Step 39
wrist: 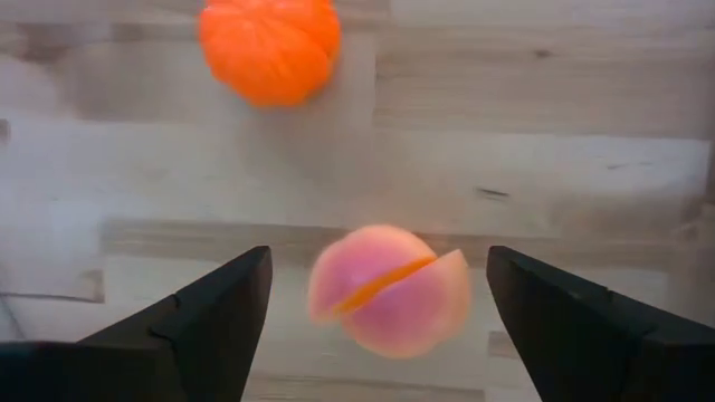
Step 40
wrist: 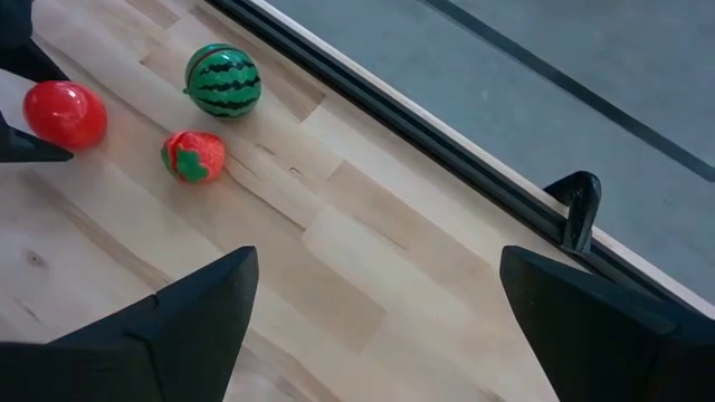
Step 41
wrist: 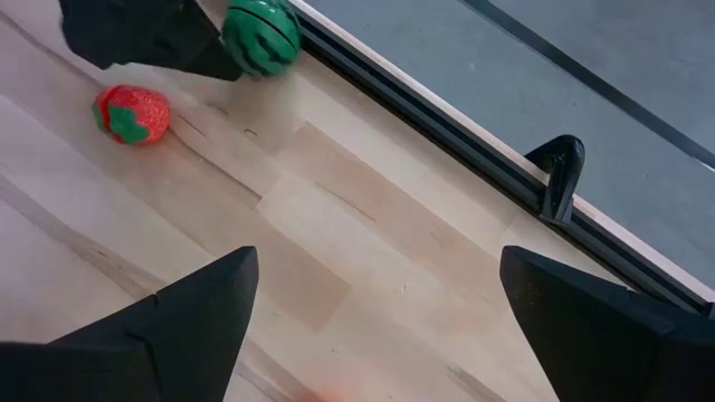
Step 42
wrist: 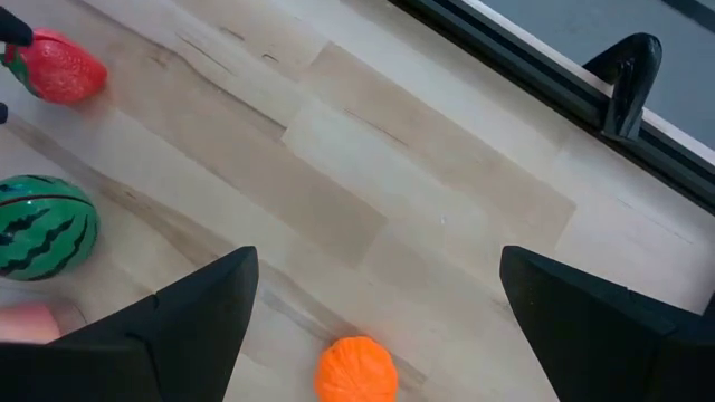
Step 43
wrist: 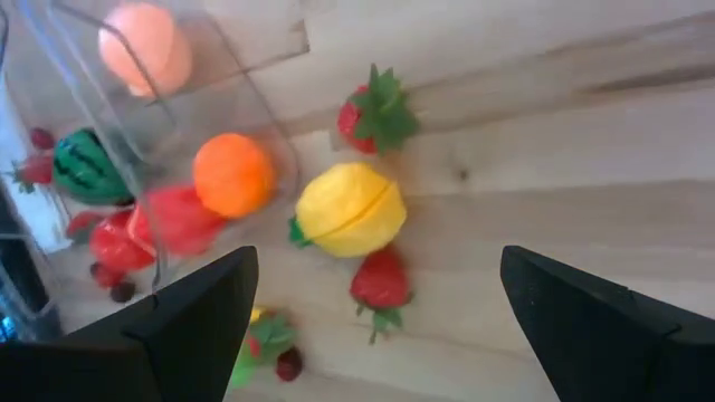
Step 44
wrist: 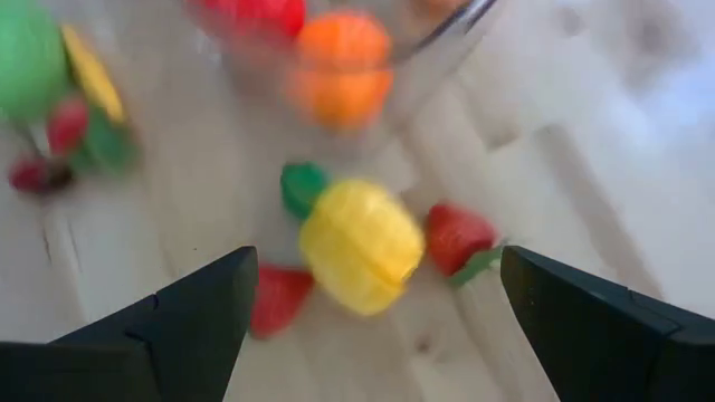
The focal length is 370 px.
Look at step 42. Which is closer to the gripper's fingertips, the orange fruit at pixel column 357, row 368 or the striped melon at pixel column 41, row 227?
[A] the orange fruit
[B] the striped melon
A
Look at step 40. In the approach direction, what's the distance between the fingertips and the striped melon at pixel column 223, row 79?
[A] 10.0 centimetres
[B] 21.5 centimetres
B
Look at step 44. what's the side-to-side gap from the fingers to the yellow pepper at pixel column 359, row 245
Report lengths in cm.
left by 0.9 centimetres
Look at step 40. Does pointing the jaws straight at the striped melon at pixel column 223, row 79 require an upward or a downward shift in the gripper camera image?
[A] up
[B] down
A
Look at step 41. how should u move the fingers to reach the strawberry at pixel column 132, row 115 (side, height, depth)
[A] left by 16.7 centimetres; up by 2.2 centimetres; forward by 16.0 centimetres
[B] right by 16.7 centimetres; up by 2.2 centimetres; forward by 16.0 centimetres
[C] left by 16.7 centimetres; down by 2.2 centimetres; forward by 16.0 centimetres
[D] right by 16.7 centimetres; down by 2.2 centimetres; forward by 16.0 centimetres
A
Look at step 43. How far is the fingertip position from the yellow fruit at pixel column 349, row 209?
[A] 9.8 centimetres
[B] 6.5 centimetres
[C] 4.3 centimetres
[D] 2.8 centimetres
B
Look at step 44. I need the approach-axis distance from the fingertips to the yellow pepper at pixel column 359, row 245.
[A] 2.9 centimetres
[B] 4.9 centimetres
A
